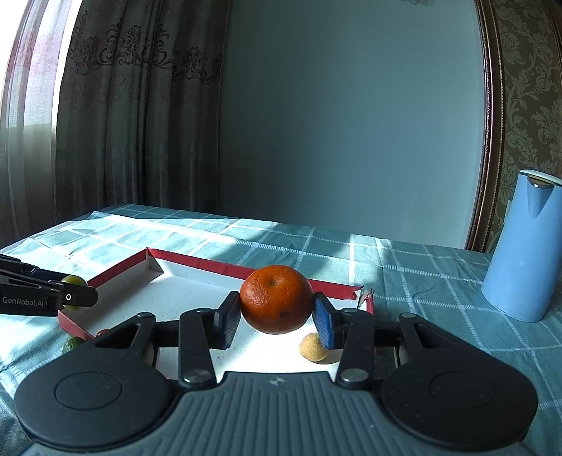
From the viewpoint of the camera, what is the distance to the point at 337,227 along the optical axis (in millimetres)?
1157

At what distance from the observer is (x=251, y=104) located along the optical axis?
120.8cm

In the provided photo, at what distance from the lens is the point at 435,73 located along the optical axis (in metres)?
0.79

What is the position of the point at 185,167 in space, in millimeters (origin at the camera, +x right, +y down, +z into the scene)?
(-463, -296, 1228)

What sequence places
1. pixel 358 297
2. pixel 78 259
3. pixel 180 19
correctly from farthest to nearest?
pixel 180 19 > pixel 78 259 > pixel 358 297

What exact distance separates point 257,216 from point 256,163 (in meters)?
0.27

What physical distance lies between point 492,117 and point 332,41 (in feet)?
2.40

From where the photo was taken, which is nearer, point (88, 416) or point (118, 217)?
point (88, 416)

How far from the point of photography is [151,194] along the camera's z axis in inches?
41.01

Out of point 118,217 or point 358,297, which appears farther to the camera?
point 118,217

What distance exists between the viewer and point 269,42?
108.7cm

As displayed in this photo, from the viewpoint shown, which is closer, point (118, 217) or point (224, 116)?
point (118, 217)

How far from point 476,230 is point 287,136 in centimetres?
87.7

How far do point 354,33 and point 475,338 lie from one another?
3.856ft

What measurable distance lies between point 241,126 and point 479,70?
1.13m

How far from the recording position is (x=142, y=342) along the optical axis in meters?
0.07

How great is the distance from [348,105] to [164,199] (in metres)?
0.87

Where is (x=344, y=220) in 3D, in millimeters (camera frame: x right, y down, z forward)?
(272, -33, 1136)

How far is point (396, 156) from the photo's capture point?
96.2 centimetres

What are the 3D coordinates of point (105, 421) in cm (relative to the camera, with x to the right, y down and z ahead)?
(-3.5, 3.8, 3.4)

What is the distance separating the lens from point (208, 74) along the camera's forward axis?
1.21m

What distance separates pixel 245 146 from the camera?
1273 mm

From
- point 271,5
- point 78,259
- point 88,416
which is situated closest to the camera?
point 88,416
